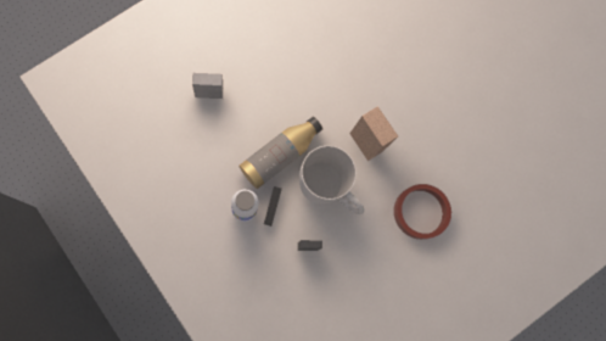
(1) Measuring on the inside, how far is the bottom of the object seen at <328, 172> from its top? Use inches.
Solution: 4in
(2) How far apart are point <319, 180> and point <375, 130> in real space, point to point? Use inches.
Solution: 6in
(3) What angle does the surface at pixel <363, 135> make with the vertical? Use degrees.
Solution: 0 degrees
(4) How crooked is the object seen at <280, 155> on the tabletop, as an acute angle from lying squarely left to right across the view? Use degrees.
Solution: 39 degrees
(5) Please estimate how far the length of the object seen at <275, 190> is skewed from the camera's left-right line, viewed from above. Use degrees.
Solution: 75 degrees
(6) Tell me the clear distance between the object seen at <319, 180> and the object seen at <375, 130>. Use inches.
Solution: 2in
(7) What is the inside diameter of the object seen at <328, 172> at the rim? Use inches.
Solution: 3in
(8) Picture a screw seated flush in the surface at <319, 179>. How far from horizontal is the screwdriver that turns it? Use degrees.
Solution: 90 degrees
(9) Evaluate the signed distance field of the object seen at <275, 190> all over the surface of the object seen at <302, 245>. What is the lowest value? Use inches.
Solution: 2in
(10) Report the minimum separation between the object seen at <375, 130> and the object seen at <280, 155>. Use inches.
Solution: 2in
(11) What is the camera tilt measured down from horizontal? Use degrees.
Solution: 78 degrees
